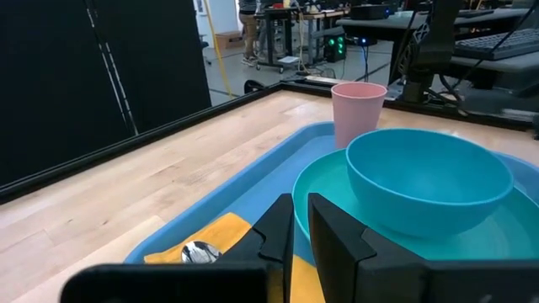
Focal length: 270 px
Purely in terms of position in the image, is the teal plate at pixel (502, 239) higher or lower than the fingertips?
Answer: lower
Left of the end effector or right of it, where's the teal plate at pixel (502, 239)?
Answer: right
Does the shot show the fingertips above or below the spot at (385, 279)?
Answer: above
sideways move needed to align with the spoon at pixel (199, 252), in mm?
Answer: left 80mm
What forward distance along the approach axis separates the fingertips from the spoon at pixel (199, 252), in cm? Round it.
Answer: 11cm
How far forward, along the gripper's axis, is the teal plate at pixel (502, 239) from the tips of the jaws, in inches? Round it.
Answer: 5in
